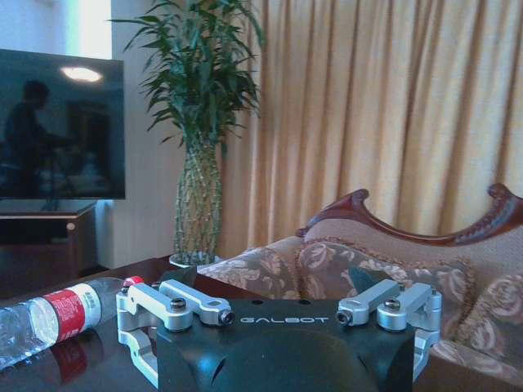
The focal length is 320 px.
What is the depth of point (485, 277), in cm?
121.2
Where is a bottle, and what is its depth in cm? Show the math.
Location: (37, 322)
Edges: (56, 291), (75, 334)
Apparent span = √((75 - 56)² + (334 - 291)²) = 47 px
Real span ≈ 5.9 cm
Depth = focal length × real span / apparent span = 320 × 5.9 / 47 = 40.2 cm
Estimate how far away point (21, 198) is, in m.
2.052
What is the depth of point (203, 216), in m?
2.045
